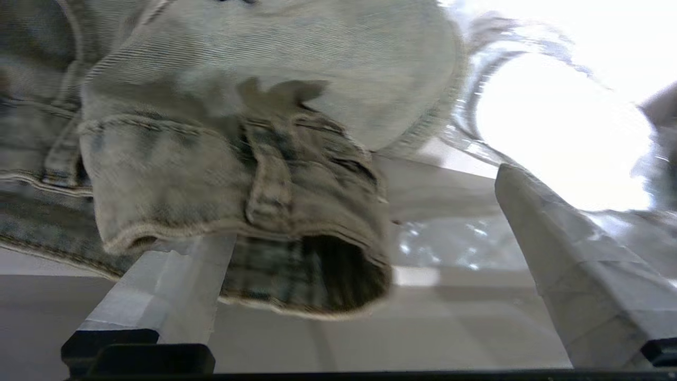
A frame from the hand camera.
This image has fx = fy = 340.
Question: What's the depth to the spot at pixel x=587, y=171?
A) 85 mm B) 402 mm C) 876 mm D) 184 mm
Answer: B) 402 mm

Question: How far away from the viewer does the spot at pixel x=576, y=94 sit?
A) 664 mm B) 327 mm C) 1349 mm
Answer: B) 327 mm

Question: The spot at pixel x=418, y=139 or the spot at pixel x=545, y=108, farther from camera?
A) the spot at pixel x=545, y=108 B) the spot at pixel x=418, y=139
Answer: A) the spot at pixel x=545, y=108

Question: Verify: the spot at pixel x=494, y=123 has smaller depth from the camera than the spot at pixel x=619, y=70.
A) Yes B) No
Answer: A) Yes

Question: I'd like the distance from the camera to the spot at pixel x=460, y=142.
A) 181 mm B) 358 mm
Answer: B) 358 mm

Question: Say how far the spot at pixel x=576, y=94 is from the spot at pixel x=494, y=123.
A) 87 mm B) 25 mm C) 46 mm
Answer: A) 87 mm

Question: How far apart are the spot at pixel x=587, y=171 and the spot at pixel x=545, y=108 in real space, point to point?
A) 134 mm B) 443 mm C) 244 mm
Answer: A) 134 mm

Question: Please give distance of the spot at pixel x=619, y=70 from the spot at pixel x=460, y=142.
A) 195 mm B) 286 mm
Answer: A) 195 mm

